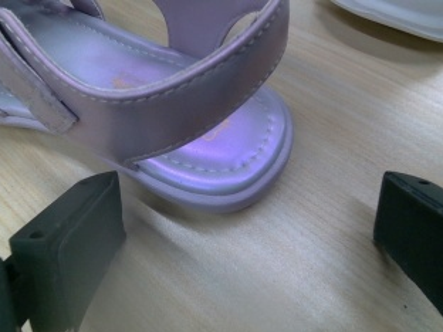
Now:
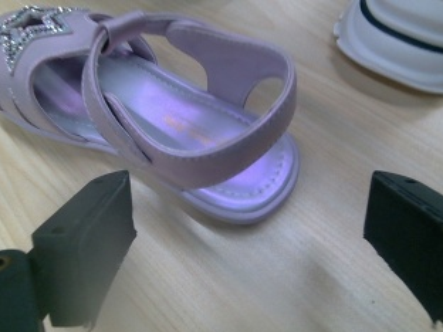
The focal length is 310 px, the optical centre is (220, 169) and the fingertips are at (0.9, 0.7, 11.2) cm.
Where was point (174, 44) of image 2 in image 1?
out of view
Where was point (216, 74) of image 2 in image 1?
[178, 20]
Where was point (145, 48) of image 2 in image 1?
[88, 1]
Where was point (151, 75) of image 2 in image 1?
[96, 33]
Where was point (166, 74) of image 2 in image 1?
[116, 30]
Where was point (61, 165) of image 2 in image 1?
out of view
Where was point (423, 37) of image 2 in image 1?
out of view
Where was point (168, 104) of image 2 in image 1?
[117, 64]
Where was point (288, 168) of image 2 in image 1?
[279, 134]
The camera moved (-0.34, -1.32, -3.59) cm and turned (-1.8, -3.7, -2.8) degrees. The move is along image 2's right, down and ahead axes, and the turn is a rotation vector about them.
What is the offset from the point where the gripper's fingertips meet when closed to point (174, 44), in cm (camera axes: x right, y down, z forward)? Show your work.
Same point in image 1: out of view, so can't triangulate
Depth: about 14.0 cm
Right of the camera = (x - centre x) * depth / focal length = (174 - 220) * 14.0 / 310 = -2.1 cm
Down from the camera = (y - centre y) * depth / focal length = (44 - 169) * 14.0 / 310 = -5.6 cm
Offset = (right, down, depth) - fingertips = (-2.1, -5.6, 14.0) - (0.9, 0.7, 11.2) = (-3.0, -6.3, 2.8) cm
Between the fingers? no
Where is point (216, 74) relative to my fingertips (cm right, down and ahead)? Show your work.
Same point in image 1: (178, 20)
Lens distortion: small
Without the rotation = (178, 20) rotated by (1.8, 3.7, 2.8) degrees = (205, 7)
Parallax in y = 7 - 74 = -67 px
Pixels from centre = 7 - 169 = -162 px
Depth = (focal length * move down - pixels from centre * move ahead) / parallax = (310 * (-1.32) - (-162) * (-3.59)) / (-67) = (-409.2 - 581.58) / (-67) = -990.78 / (-67) = 14.8 cm
Right of the camera = (x - centre x) * depth / focal length = (216 - 220) * 14.8 / 310 = -0.2 cm
Down from the camera = (y - centre y) * depth / focal length = (74 - 169) * 14.8 / 310 = -4.5 cm
Offset = (right, down, depth) - fingertips = (-0.2, -4.5, 14.8) - (0.9, 0.7, 11.2) = (-1.1, -5.2, 3.6) cm
Between the fingers? no
